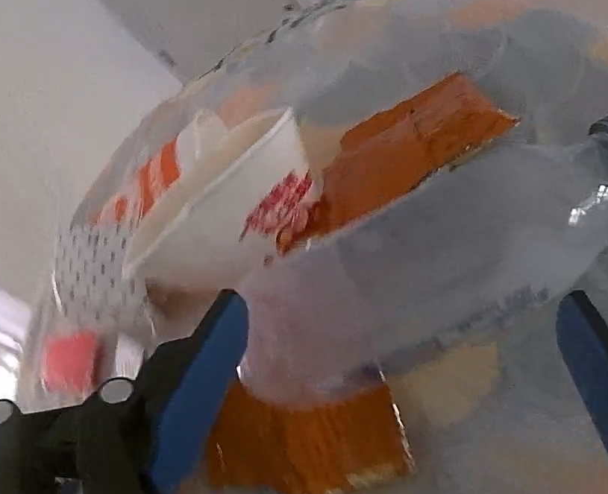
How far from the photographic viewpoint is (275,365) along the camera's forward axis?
14.8 centimetres

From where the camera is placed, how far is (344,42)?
28.7 cm

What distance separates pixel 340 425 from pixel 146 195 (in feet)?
0.53

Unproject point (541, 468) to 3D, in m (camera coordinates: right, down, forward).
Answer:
(0.073, 0.078, 0.126)

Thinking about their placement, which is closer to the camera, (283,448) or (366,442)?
(366,442)

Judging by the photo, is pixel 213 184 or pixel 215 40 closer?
pixel 213 184

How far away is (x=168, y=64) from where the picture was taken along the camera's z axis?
2.18m

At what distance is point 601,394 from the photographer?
3.03 inches

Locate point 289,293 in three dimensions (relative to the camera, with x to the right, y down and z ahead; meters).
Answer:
(-0.005, 0.015, 0.143)

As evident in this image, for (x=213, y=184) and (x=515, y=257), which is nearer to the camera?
(x=515, y=257)

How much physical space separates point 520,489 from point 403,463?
4.3cm

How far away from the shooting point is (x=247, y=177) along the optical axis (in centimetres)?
16.9

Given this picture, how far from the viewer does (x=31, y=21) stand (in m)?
1.53

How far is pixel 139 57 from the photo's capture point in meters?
2.04

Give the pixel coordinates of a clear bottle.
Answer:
[483, 235]

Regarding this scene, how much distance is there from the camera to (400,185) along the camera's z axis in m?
0.20

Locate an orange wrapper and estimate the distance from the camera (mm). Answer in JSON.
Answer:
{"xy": [408, 138], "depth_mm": 212}

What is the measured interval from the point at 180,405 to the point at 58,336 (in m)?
0.34

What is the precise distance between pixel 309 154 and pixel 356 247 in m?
0.13
